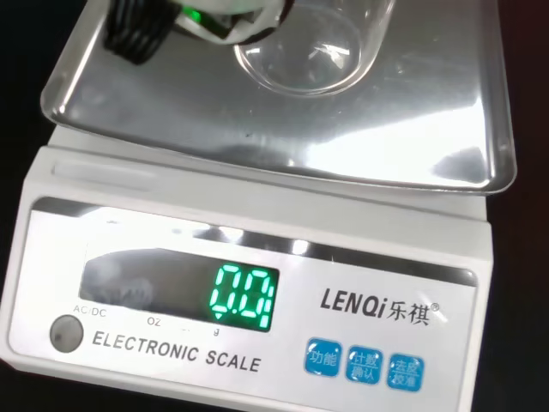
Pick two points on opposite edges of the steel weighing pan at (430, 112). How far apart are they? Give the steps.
Actual size: about 19.5 cm
Opposite edges: (41, 97), (508, 97)
Size in the image = 508 - 41 = 467 px
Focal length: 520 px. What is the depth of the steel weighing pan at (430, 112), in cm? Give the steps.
Depth = focal length * actual size / size in the image = 520 * 19.5 / 467 = 21.7 cm
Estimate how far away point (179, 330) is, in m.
0.208
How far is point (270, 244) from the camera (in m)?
0.209
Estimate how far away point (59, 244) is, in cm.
21.0
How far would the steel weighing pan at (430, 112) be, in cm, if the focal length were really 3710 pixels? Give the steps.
Depth = focal length * actual size / size in the image = 3710 * 19.5 / 467 = 154.9 cm
